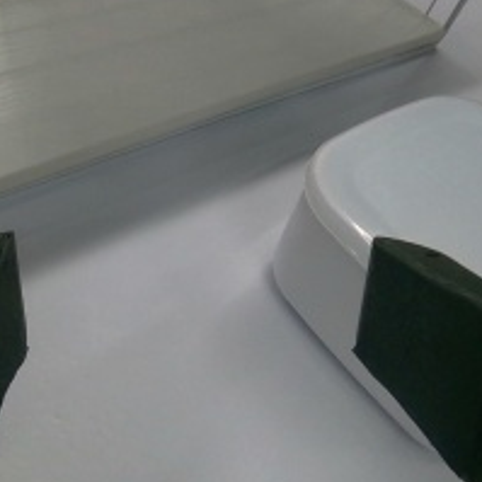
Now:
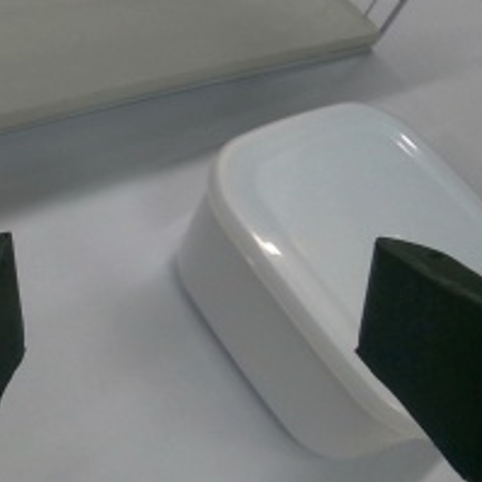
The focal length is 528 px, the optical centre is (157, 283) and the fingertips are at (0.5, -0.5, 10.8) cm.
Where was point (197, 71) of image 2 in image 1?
[267, 86]
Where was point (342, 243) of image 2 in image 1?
[452, 235]
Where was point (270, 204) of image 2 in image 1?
[371, 202]
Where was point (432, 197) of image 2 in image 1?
out of view
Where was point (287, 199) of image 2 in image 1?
[389, 195]
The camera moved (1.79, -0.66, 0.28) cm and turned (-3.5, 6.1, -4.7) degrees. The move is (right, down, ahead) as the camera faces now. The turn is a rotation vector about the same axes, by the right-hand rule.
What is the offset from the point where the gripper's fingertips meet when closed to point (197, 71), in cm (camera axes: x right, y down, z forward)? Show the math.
In image 1: (267, 86)
Lens distortion: small
With the camera's turn undone = (267, 86) rotated by (3.5, -6.1, 4.7) degrees = (228, 60)
Disparity in x = 228 − 197 = 31 px
Pixels from centre = 228 − 157 = 71 px
Depth = (focal length × move right − pixels from centre × move ahead) / disparity = (528 × 1.79 − 71 × 0.28) / 31 = (945.12 − 19.88) / 31 = 925.24 / 31 = 29.8 cm
Right of the camera = (x − centre x) × depth / focal length = (197 − 157) × 29.8 / 528 = 2.3 cm
Down from the camera = (y − centre y) × depth / focal length = (71 − 283) × 29.8 / 528 = -12.0 cm
Offset = (right, down, depth) − fingertips = (2.3, -12.0, 29.8) − (0.5, -0.5, 10.8) = (1.8, -11.5, 19.0) cm
If I closed now, would that point be between the fingertips? no
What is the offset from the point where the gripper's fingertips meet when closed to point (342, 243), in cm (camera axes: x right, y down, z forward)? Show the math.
In image 1: (452, 235)
Lens distortion: small
With the camera's turn undone = (452, 235) rotated by (3.5, -6.1, 4.7) degrees = (388, 227)
Disparity in x = 388 − 342 = 46 px
Pixels from centre = 388 − 157 = 231 px
Depth = (focal length × move right − pixels from centre × move ahead) / disparity = (528 × 1.79 − 231 × 0.28) / 46 = (945.12 − 64.68) / 46 = 880.44 / 46 = 19.1 cm
Right of the camera = (x − centre x) × depth / focal length = (342 − 157) × 19.1 / 528 = 6.7 cm
Down from the camera = (y − centre y) × depth / focal length = (243 − 283) × 19.1 / 528 = -1.4 cm
Offset = (right, down, depth) − fingertips = (6.7, -1.4, 19.1) − (0.5, -0.5, 10.8) = (6.2, -0.9, 8.3) cm
If I closed now, would that point be between the fingertips? no
